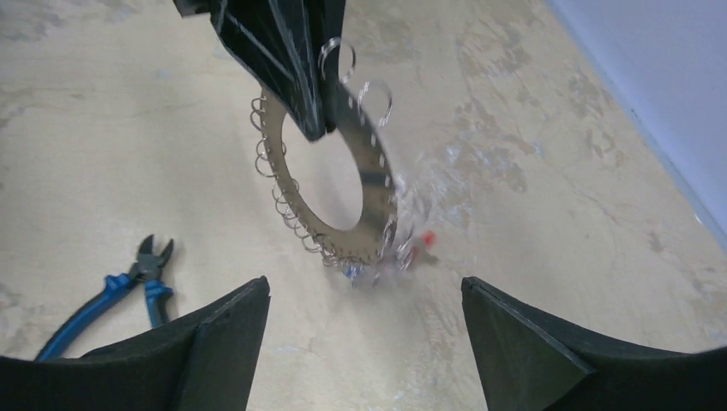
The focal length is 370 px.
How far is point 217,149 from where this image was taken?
391mm

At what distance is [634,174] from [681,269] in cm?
11.4

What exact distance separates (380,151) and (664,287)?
1.221 feet

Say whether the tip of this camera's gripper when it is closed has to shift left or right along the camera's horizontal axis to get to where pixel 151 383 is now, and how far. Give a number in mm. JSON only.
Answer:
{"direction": "left", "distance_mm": 39}

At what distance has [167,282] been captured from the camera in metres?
0.335

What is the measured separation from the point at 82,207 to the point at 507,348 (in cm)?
40.6

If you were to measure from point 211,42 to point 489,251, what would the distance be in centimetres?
40.2

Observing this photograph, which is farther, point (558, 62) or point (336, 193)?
point (558, 62)

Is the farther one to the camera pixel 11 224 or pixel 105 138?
pixel 105 138

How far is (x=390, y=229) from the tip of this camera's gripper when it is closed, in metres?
0.066

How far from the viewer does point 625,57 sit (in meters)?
0.477

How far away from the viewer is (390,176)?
19.2 cm

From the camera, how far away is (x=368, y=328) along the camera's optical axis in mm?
337

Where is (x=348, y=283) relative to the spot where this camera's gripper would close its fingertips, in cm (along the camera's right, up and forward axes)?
(-1.9, -4.3, 20.2)

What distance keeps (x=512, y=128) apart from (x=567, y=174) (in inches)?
3.21

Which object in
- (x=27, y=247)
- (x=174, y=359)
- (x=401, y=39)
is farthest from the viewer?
(x=401, y=39)

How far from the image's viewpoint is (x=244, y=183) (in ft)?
1.244

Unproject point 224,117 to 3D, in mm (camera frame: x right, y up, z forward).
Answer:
(-160, 102, 406)

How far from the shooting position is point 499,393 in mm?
107

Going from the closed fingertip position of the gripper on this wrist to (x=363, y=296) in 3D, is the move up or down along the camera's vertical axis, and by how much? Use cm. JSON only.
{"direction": "down", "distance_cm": 5.4}

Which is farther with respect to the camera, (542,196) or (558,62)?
(558,62)

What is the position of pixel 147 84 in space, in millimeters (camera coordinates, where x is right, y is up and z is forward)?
(-250, 142, 414)

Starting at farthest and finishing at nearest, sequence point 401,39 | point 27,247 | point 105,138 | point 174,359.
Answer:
point 401,39 → point 105,138 → point 27,247 → point 174,359

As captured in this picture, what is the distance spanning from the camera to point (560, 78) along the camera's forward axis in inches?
18.78

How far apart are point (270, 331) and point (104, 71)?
350mm

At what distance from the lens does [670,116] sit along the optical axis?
446mm

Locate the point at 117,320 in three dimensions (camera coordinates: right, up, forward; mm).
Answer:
(-219, -96, 319)
